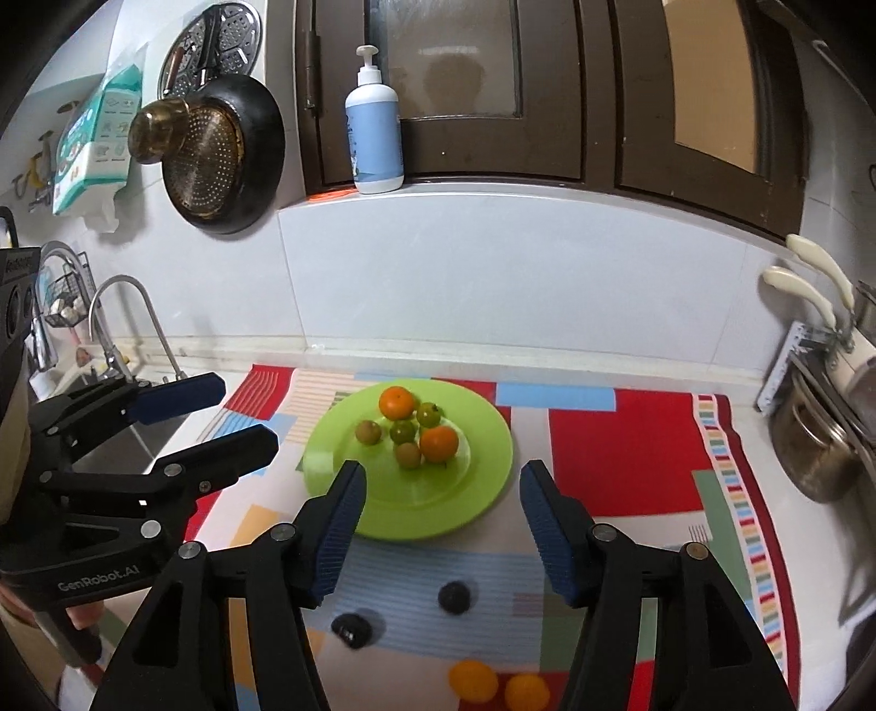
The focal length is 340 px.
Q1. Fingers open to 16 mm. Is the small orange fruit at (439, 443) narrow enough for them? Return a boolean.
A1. False

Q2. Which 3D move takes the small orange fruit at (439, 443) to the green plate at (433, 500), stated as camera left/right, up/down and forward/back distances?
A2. Left: 6 mm, down: 51 mm, back: 19 mm.

